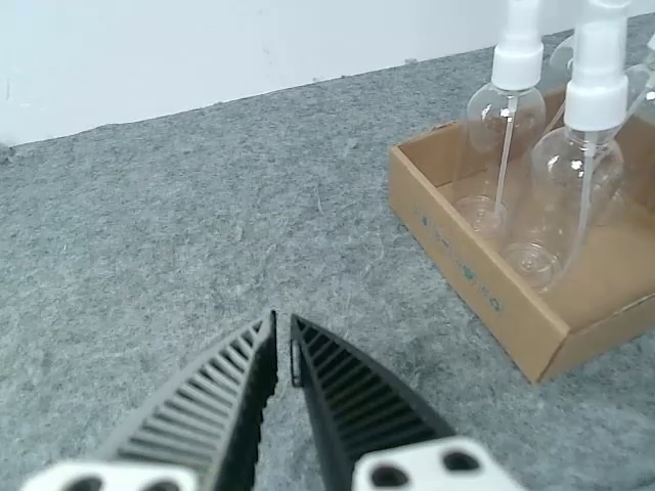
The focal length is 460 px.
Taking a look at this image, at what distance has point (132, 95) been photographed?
49.7cm

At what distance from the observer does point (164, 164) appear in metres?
0.424

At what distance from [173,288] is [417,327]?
0.170 meters

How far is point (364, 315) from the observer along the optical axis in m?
0.292

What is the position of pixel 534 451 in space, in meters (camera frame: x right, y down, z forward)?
(0.103, 0.100, 0.229)

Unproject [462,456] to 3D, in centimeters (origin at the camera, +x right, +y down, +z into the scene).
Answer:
(2.2, 3.4, 7.7)

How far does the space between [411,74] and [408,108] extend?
0.210 ft

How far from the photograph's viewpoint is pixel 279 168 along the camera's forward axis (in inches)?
15.89

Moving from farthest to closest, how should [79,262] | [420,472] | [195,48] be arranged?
[195,48] > [79,262] > [420,472]

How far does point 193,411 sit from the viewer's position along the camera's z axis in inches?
3.63

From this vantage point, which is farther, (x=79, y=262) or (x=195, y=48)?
(x=195, y=48)

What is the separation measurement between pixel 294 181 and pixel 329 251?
87mm

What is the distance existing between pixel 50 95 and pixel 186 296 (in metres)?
0.314

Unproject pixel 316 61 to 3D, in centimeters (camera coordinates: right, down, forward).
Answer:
(-1.1, -20.7, 51.3)

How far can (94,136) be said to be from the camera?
18.25 inches

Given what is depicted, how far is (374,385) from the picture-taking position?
0.329 ft

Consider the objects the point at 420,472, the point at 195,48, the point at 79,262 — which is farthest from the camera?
the point at 195,48

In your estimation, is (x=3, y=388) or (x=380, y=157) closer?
(x=3, y=388)

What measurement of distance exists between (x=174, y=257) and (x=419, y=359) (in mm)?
193

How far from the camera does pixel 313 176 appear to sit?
392mm

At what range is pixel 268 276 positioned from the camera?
12.71 inches

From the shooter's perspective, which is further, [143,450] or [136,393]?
[136,393]

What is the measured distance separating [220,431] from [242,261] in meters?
0.253
